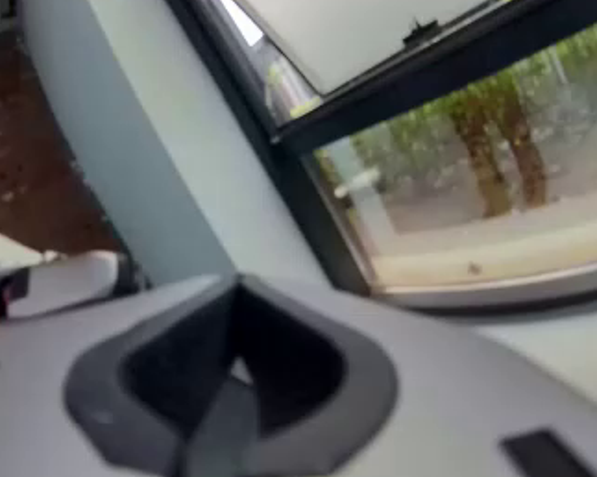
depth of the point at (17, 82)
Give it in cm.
95.2 cm.
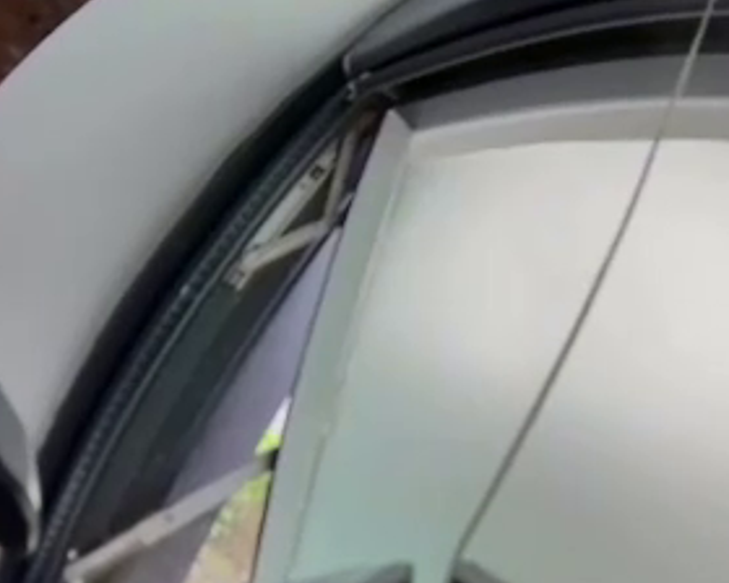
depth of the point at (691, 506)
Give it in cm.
18.0 cm.
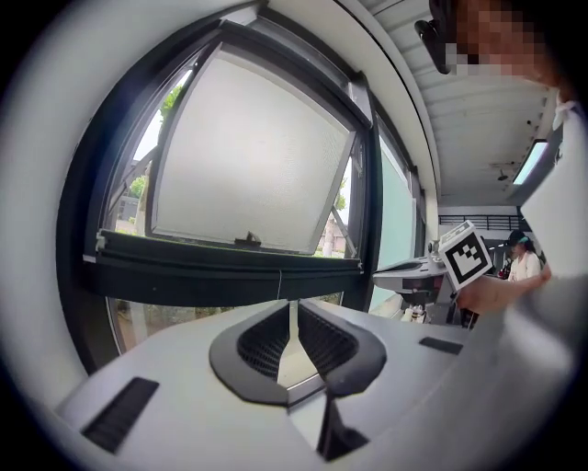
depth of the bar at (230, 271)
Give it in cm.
26.3 cm.
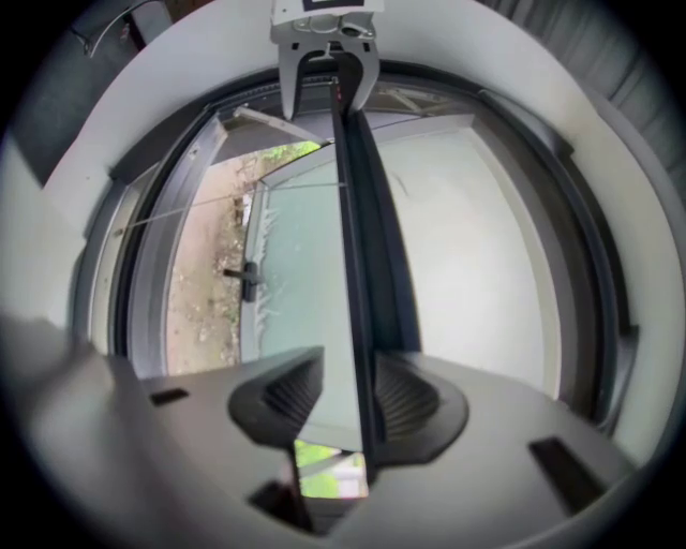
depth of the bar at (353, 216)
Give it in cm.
13.3 cm.
